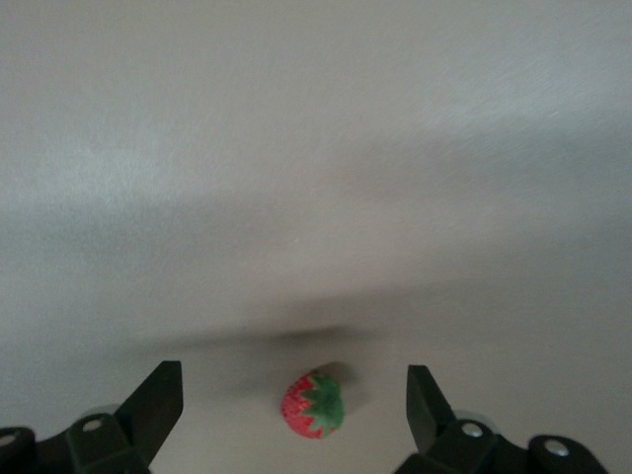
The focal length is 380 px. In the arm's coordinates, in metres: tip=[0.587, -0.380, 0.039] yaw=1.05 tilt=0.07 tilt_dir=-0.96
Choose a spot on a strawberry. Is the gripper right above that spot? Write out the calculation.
Strawberry: at (312, 409)
Where the gripper would land: (302, 343)
Gap right in the image ≈ 0.005 m
Gap up in the image ≈ -0.027 m
Image right, in the arm's axes = (cos(yaw), sin(yaw)) = (cos(1.05), sin(1.05)) = (0.498, 0.867)
Image up, in the arm's axes = (-sin(yaw), cos(yaw)) = (-0.867, 0.498)
Move = gap right × image right + gap up × image up = 0.005 × (0.498, 0.867) + (-0.027) × (-0.867, 0.498) = (0.026, -0.009) m
Target = tip + move = (0.587, -0.380) + (0.026, -0.009) = (0.613, -0.389) m
Length of the move = √(0.026² + (-0.009)²) = 0.028 m
Lined up (within 0.02 m)? 0.028 ≥ 0.02, so no
